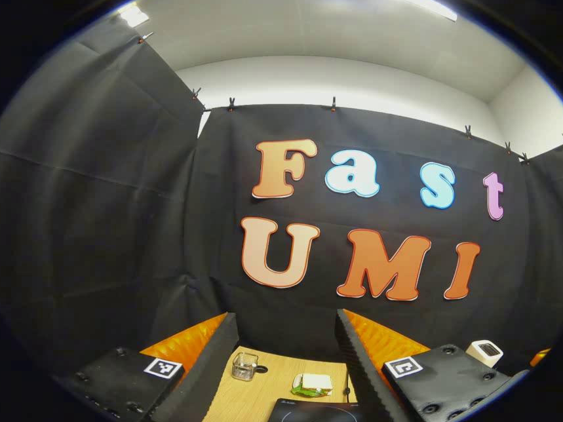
From the viewpoint of this shot, is point (381, 283) under 100 centimetres away?
Answer: Yes
How much is the distance from point (107, 194) to point (381, 283)?
Answer: ~102.3 centimetres
Estimate the distance from the camera to point (286, 150).
Answer: ~90.1 centimetres
hey which is further back, point (185, 324) or point (145, 99)
Answer: Point (185, 324)
